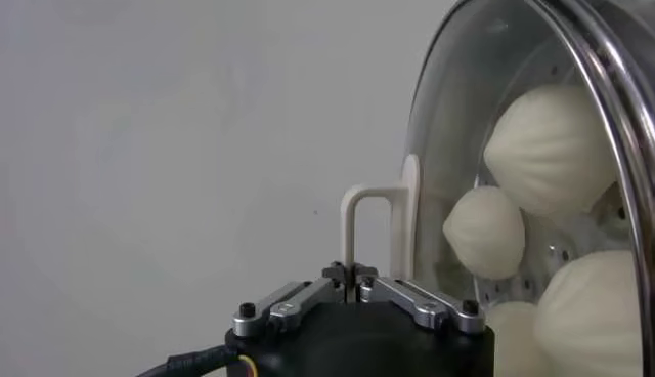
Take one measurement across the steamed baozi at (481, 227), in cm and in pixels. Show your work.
Real size ≈ 6.6 cm
Opposite edges: (458, 202), (518, 266)
Size in the image = √((518 − 458)² + (266 − 202)²) = 88 px
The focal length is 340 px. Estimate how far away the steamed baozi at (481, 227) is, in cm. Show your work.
Distance = focal length × real size ÷ size in the image = 340 × 6.6 ÷ 88 = 25.5 cm
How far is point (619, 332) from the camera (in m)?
0.127
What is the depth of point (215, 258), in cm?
59.4
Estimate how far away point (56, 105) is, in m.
0.566
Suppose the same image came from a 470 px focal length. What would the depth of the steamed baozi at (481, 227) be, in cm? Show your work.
Distance = focal length × real size ÷ size in the image = 470 × 6.6 ÷ 88 = 35.2 cm
